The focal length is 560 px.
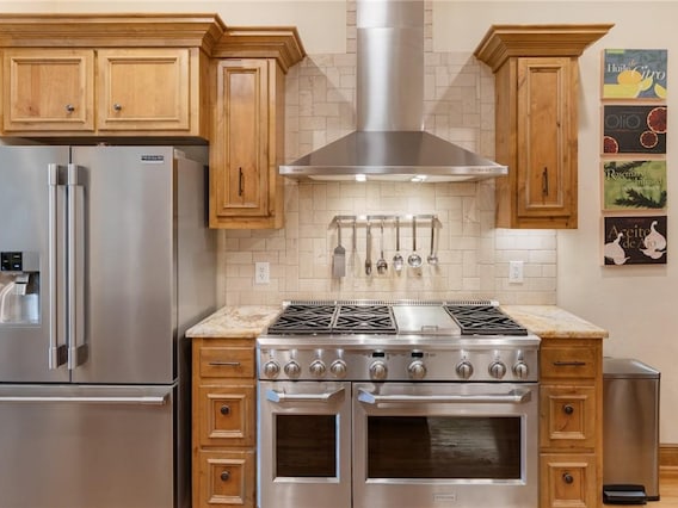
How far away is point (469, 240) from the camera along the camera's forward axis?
3347mm

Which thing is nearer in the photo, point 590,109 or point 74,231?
point 74,231

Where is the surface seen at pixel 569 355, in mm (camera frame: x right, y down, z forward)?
(1081, 478, 2566)

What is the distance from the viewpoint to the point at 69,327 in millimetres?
2528

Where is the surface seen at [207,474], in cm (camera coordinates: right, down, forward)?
(-62, 105, 265)

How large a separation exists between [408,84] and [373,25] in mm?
385

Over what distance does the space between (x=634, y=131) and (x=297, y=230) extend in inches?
82.7

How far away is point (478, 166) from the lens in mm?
2754

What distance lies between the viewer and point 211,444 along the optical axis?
8.69 ft

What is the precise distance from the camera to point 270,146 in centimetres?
298

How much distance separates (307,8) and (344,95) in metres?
0.57

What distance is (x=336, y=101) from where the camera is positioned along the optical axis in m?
3.36

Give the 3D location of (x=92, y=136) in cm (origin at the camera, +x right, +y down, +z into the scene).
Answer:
(-126, -60, 289)

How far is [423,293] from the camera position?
11.0ft

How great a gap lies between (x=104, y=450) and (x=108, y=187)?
1.20 meters

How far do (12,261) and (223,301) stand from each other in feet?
3.87

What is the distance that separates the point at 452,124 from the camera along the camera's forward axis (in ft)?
10.9

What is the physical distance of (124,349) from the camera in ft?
8.43

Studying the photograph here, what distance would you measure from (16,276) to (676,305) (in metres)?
3.60

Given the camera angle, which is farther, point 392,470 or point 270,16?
point 270,16

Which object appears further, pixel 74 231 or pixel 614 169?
pixel 614 169
